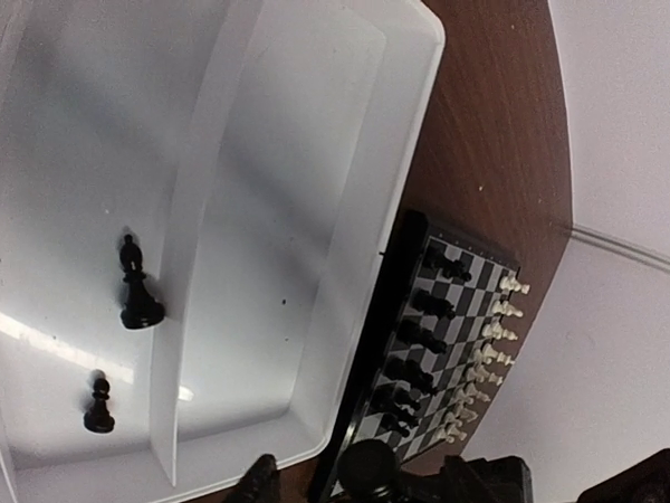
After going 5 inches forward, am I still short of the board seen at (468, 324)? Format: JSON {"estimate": true}
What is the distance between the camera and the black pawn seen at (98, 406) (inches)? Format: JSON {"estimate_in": 5.4}
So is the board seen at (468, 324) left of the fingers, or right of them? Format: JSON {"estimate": "right"}
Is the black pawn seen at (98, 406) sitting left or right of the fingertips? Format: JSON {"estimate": "left"}
